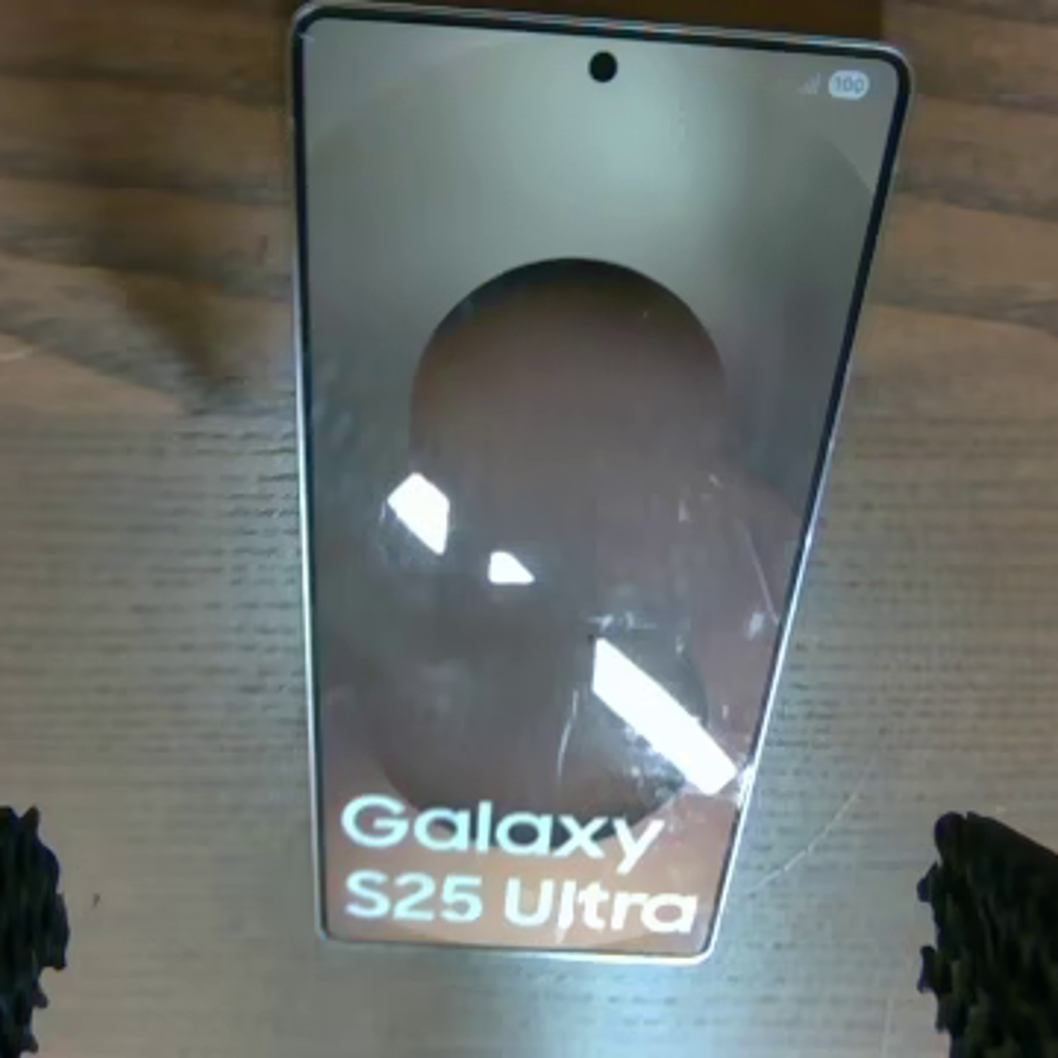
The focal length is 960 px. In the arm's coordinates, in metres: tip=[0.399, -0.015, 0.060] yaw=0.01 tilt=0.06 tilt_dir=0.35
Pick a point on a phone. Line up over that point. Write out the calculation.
Phone: pixel (598, 186)
Where the gripper would land: (485, 588)
Offset right in the picture: about 0.015 m
Offset up in the picture: about 0.060 m
Picture right, in the arm's axes = (cos(yaw), sin(yaw)) = (cos(0.01), sin(0.01)) = (1.000, 0.010)
Picture up, in the arm's axes = (-sin(yaw), cos(yaw)) = (-0.010, 1.000)
Move = offset right * picture right + offset up * picture up = 0.015 * (1.000, 0.010) + 0.060 * (-0.010, 1.000) = (0.014, 0.060) m
Goal = tip + move = (0.399, -0.015) + (0.014, 0.060) = (0.413, 0.045) m
Distance to move = sqrt(0.014^2 + 0.060^2) = 0.062 m
Already lined up (within 0.02 m)? 0.062 >= 0.02, so no
